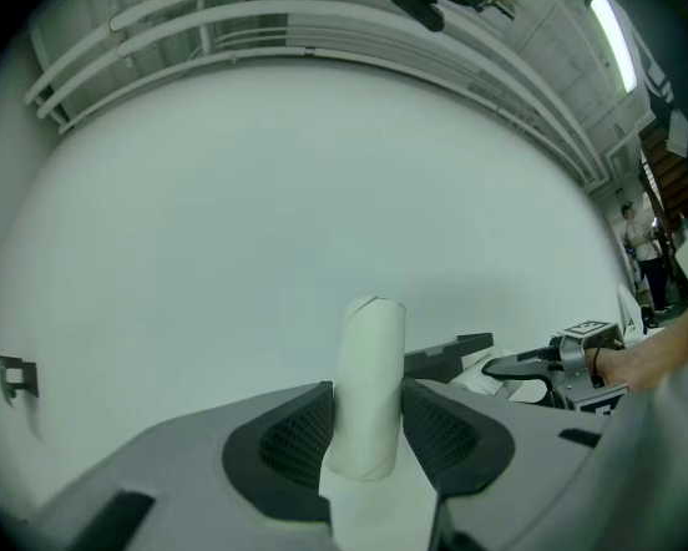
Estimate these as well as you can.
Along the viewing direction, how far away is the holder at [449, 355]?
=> roughly 8.3 in
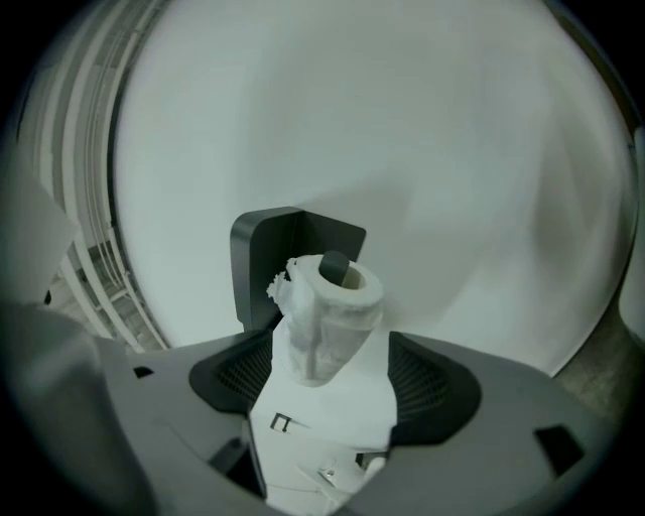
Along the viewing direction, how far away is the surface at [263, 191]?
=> roughly 7.7 in
